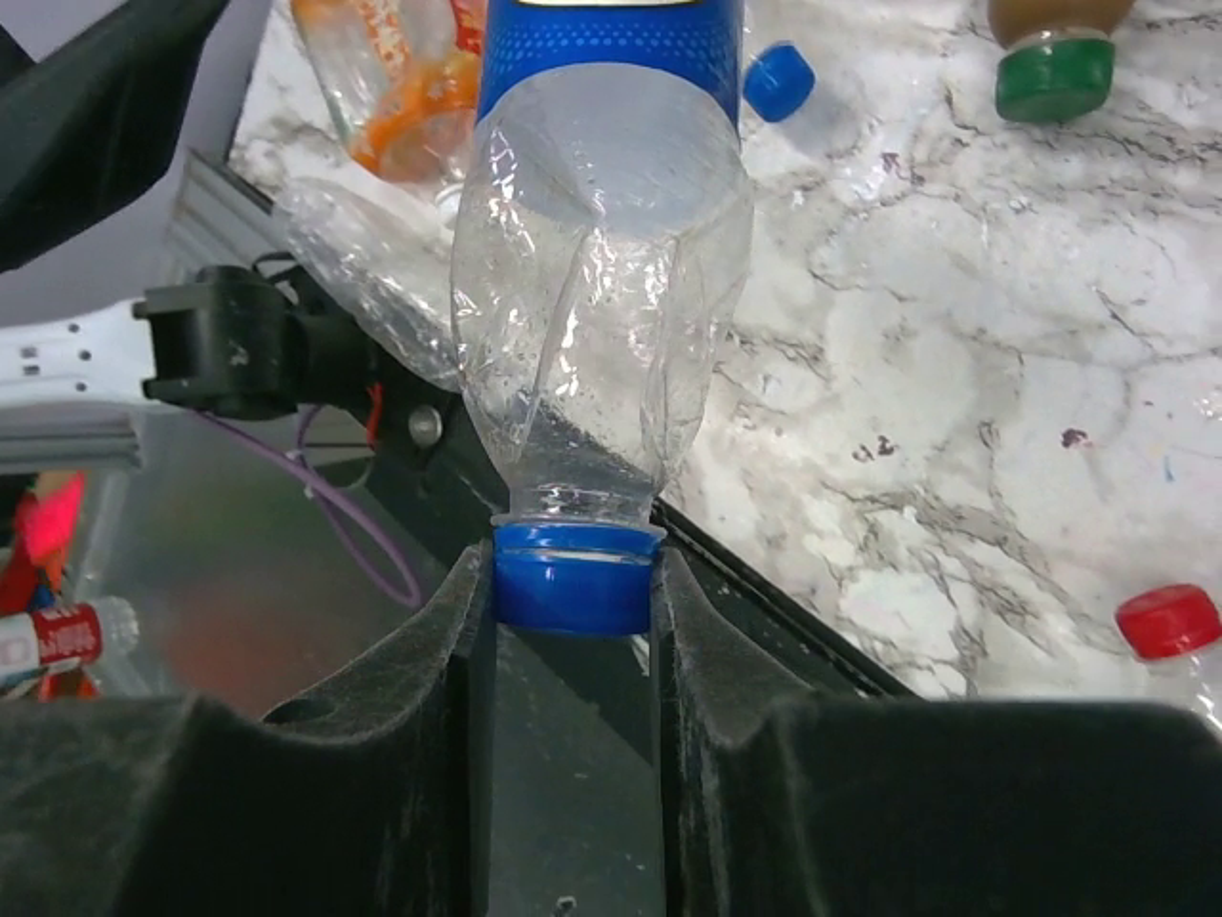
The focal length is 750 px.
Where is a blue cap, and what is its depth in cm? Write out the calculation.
Pixel: (569, 577)
Opposite edges: (574, 632), (577, 523)
Apparent size = sqrt((577 - 574)**2 + (632 - 523)**2) = 109 px
Physical size ~ 1.8 cm
Distance from the camera = focal length * physical size / apparent size = 750 * 1.8 / 109 = 12.4 cm
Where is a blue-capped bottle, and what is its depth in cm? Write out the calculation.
Pixel: (604, 224)
Opposite edges: (453, 317), (728, 317)
Apparent size = 728 - 453 = 275 px
Physical size ~ 4.7 cm
Distance from the camera = focal length * physical size / apparent size = 750 * 4.7 / 275 = 12.8 cm
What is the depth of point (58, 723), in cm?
3.5
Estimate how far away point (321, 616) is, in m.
0.602
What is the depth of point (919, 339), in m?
0.352
